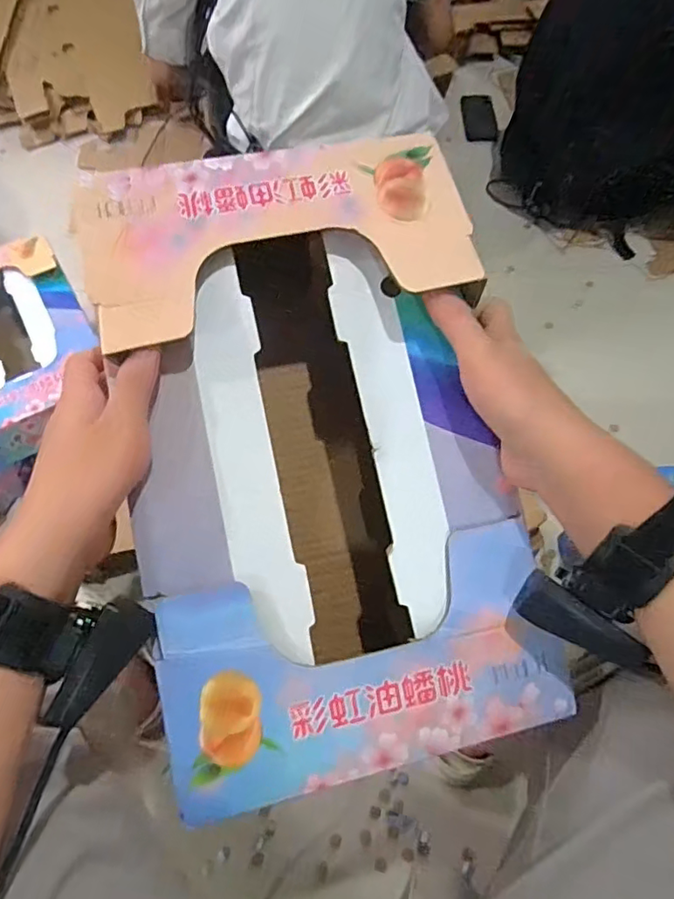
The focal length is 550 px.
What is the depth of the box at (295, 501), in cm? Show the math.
Endpoints: (252, 155), (377, 774)
Real size ≈ 44.3 cm
Size in the image = √((377 − 252)² + (774 − 155)²) = 631 px
Distance = focal length × real size ÷ size in the image = 550 × 44.3 ÷ 631 = 38.6 cm
